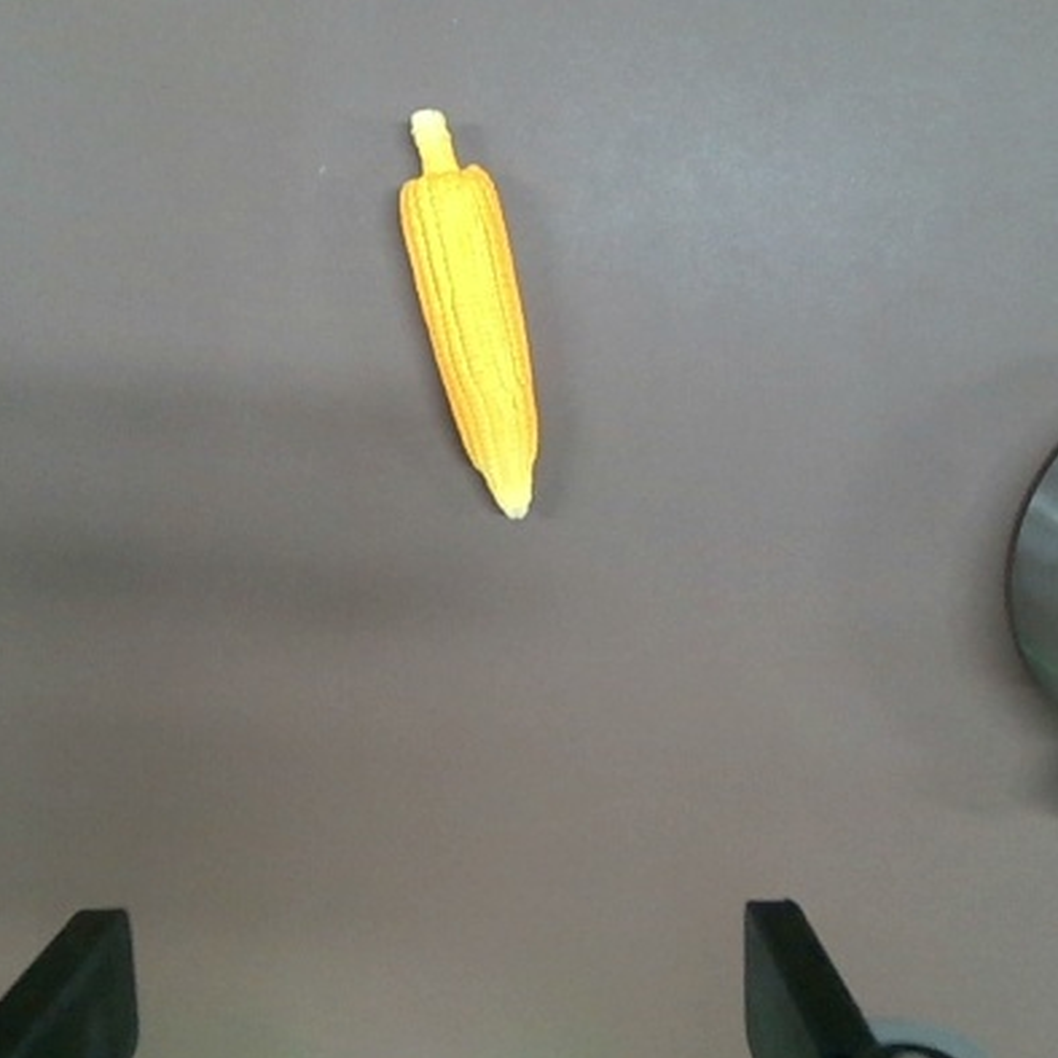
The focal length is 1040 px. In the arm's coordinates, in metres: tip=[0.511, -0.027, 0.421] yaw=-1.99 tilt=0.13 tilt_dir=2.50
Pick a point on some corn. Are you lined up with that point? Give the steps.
Corn: at (455, 218)
Spot straight below the gripper: (504, 471)
Gap right in the picture ≈ -0.023 m
Gap up in the picture ≈ 0.127 m
Picture right, in the arm's axes = (cos(yaw), sin(yaw)) = (cos(-1.99), sin(-1.99)) = (-0.407, -0.913)
Picture up, in the arm's axes = (-sin(yaw), cos(yaw)) = (0.913, -0.407)
Move = gap right * picture right + gap up * picture up = -0.023 * (-0.407, -0.913) + 0.127 * (0.913, -0.407) = (0.125, -0.031) m
New position = tip + move = (0.511, -0.027) + (0.125, -0.031) = (0.636, -0.058) m
Length of the move = sqrt(0.125^2 + (-0.031)^2) = 0.129 m
Lined up (within 0.02 m)? 0.129 >= 0.02, so no
